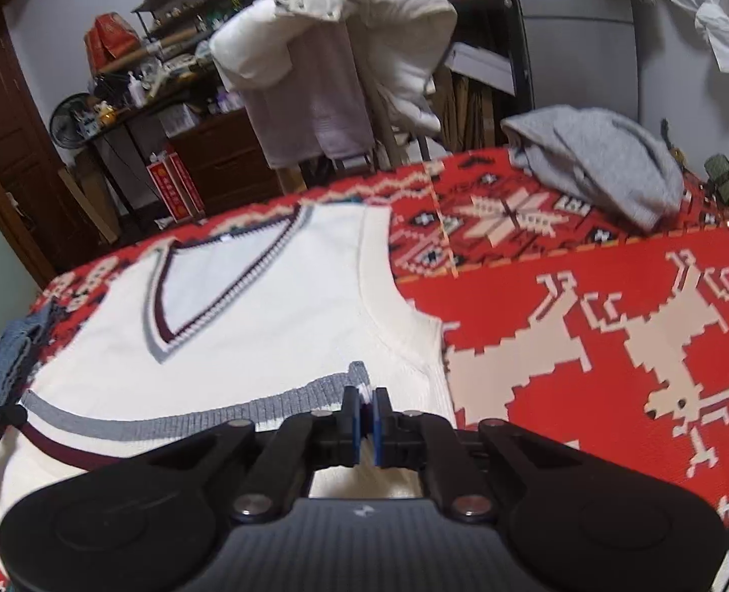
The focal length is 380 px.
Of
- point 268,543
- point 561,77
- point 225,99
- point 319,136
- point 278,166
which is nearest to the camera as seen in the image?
point 268,543

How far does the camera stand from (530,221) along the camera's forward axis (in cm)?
28.7

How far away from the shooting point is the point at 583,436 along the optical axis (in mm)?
151

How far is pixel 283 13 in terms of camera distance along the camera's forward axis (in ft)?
1.669

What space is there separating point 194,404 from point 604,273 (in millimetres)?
292

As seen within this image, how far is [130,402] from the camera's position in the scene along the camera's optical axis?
0.237 meters

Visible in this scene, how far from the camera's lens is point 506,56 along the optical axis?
1.168 meters

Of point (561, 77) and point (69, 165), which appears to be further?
point (69, 165)

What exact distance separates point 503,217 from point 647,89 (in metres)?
1.509

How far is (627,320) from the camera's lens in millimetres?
189

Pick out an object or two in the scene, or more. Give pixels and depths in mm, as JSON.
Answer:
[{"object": "crumpled grey garment", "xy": [604, 160], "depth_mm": 246}, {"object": "red patterned blanket", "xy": [604, 296], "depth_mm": 209}]

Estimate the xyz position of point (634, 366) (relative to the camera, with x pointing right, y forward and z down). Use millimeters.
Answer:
(151, 166, 38)

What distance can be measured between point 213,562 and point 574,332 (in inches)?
8.47

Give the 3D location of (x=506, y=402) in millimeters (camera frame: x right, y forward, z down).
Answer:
(74, 179, 55)

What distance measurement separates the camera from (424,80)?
28.74 inches

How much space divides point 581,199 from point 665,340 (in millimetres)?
166

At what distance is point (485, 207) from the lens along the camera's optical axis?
1.047ft

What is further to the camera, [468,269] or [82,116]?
[82,116]
